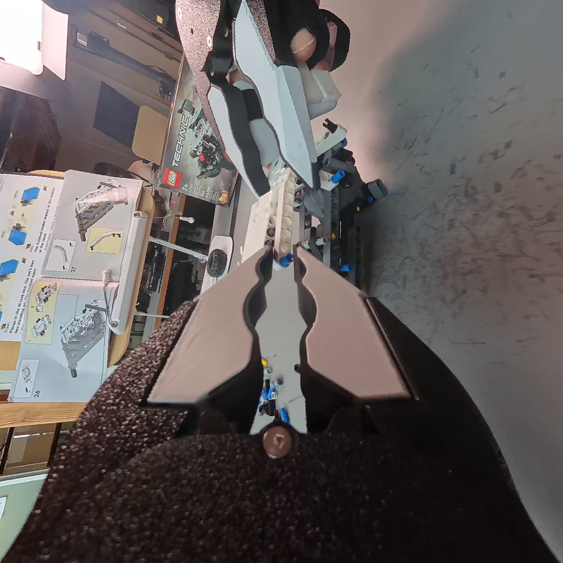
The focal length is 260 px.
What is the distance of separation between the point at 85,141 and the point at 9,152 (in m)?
1.07

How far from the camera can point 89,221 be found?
461mm

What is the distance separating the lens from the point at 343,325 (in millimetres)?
85

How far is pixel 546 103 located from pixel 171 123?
0.51m

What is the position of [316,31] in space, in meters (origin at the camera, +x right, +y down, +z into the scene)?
(0.020, -0.138, 0.139)

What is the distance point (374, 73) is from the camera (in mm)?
230

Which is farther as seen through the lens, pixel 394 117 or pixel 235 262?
pixel 235 262

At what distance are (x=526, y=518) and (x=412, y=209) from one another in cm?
16.8

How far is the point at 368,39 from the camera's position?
0.24 m

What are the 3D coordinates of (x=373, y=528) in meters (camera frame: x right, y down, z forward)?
(0.015, 0.039, 0.041)

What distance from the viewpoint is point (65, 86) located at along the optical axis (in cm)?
58.2

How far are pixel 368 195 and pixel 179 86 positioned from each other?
42.7 cm

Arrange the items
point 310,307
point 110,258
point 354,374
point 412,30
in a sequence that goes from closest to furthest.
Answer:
point 354,374 → point 310,307 → point 412,30 → point 110,258

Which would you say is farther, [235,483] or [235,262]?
[235,262]

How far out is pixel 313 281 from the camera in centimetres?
10.7

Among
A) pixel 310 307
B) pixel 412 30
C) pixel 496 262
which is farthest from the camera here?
pixel 412 30

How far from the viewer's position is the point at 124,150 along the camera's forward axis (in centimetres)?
429.3

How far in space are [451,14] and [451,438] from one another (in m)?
0.26

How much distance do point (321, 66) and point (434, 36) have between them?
3.45 inches

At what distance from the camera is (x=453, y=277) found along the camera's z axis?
146 millimetres

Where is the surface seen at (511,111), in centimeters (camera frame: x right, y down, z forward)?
(12.5, -9.2, 13.2)

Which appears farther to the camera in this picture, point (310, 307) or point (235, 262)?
point (235, 262)

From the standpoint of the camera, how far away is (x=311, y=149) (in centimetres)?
15.0
